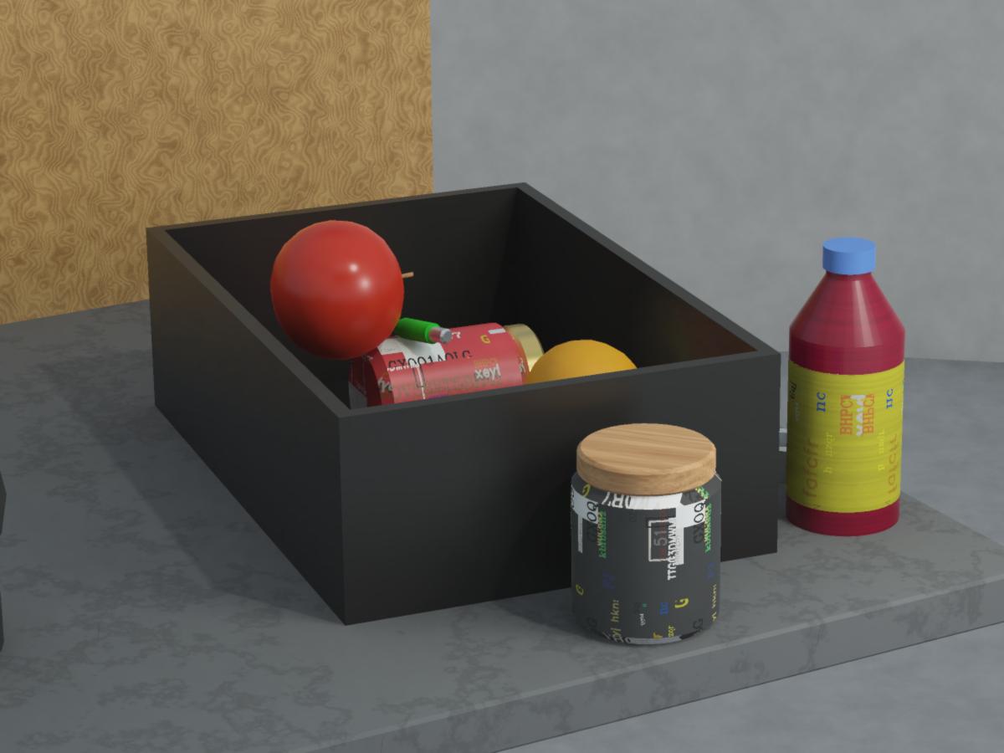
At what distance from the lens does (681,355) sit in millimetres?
1846

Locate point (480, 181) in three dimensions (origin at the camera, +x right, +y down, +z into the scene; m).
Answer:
(-0.030, -0.275, 4.397)

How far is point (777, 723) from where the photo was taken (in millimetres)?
3273

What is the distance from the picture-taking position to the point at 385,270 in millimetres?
1850

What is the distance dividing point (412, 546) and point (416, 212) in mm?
403

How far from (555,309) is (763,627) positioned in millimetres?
401

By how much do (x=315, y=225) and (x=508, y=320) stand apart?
0.257 metres

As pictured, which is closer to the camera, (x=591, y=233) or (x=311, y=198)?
(x=591, y=233)

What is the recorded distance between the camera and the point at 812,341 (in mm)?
1771

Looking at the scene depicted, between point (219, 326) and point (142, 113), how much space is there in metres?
0.433

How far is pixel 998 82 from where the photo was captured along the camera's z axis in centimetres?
421.3

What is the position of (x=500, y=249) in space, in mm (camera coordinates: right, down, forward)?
(-1, -84, 2072)

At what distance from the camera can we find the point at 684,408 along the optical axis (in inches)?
68.03

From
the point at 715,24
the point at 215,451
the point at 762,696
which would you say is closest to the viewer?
the point at 215,451

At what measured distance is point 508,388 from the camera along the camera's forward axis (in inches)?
66.57

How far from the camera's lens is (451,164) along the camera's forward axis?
4397 millimetres

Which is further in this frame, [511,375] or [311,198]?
[311,198]
